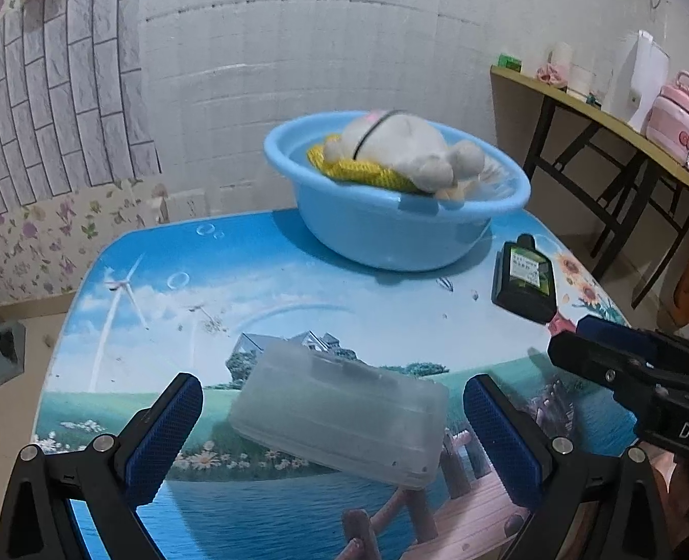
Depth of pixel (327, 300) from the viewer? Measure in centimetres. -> 24.8cm.
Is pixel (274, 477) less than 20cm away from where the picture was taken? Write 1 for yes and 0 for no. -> 1
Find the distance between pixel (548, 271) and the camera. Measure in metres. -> 0.266m.
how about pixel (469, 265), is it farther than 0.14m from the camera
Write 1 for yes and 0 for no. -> 1
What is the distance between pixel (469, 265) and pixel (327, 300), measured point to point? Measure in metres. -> 0.150m.
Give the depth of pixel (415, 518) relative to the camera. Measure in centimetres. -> 13.1cm.
